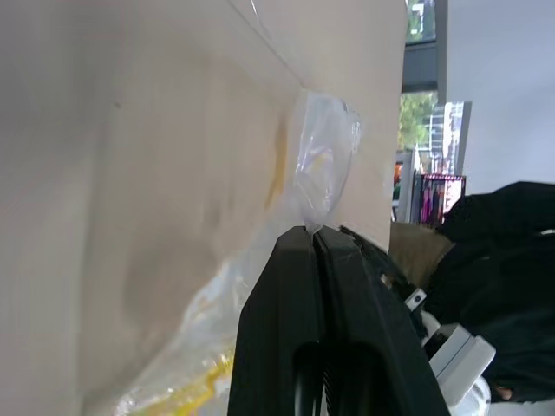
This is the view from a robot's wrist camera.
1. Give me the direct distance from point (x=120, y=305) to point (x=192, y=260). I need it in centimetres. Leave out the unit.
3.4
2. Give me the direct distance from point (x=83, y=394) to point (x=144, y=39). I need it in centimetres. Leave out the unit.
11.1
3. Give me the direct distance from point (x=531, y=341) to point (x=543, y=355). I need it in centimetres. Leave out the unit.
4.3
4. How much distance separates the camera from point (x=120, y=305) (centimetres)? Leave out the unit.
10.7
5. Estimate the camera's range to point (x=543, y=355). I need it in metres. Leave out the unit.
0.804
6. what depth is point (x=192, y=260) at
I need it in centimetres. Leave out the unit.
13.5
